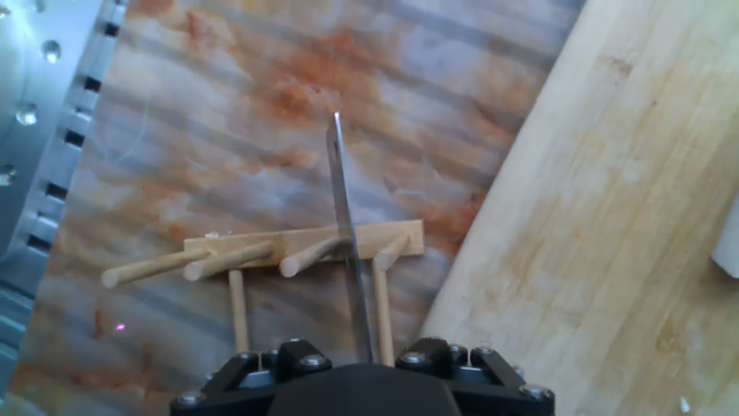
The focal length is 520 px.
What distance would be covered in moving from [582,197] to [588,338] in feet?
0.266

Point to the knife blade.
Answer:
[345,231]

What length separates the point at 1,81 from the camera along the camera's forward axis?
1.180ft

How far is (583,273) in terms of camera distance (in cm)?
30.1

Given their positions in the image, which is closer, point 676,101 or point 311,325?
point 676,101

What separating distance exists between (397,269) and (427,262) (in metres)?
0.020

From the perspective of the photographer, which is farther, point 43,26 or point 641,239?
point 43,26

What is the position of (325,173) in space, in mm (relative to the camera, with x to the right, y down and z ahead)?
(-32, -19, 343)

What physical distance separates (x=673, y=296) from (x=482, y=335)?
0.108 metres

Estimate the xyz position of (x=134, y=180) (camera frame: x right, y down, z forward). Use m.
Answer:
(-0.166, -0.016, 0.363)

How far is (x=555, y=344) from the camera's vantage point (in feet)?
0.997

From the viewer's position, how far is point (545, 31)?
0.319m

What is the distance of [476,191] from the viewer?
32.7 centimetres

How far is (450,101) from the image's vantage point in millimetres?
329

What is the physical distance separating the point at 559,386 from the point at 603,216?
10.1 cm

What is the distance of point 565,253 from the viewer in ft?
0.992

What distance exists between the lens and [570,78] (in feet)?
0.987

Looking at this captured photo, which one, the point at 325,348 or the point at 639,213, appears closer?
the point at 639,213
